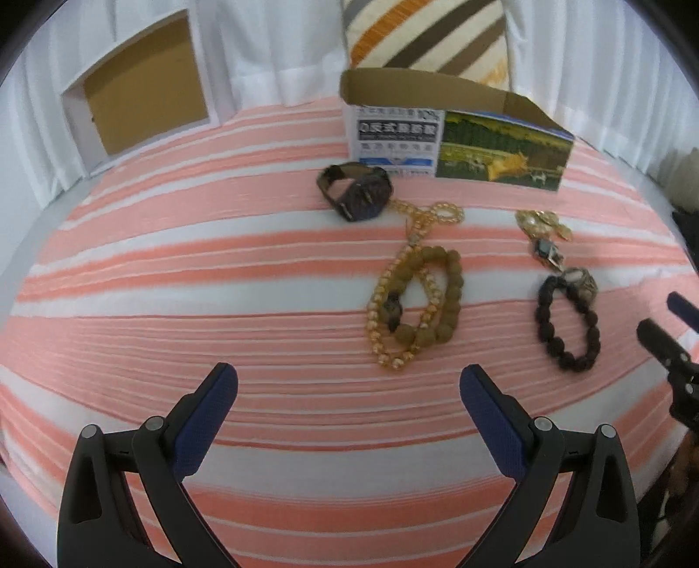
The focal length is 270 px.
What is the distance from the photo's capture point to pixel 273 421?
0.122 meters

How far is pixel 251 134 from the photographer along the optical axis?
14.81 inches

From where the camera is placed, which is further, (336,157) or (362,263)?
(336,157)

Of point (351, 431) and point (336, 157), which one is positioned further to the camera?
point (336, 157)

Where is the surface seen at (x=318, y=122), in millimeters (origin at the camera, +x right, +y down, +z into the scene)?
(-48, -275, 387)

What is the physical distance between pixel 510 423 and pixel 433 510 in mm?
69

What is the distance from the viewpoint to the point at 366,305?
166 mm

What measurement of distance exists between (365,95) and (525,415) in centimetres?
43.2

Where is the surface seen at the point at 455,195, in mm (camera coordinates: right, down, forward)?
(107, -91, 240)

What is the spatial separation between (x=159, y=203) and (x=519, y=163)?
0.428m

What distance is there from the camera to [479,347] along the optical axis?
14.3 centimetres

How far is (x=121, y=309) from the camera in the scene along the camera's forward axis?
0.550 ft

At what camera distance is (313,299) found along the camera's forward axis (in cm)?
17.0

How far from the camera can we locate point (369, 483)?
10.2 cm

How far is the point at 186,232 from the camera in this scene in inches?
8.71

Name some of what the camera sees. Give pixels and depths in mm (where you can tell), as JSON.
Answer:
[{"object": "dark watch", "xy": [355, 189], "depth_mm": 193}, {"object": "open cardboard box", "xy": [458, 140], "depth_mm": 220}, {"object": "striped cushion", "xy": [428, 35]}, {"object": "dark bead bracelet", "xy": [569, 324]}]

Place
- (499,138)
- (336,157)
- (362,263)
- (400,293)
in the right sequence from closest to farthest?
1. (400,293)
2. (362,263)
3. (499,138)
4. (336,157)

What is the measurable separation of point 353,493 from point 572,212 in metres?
0.360
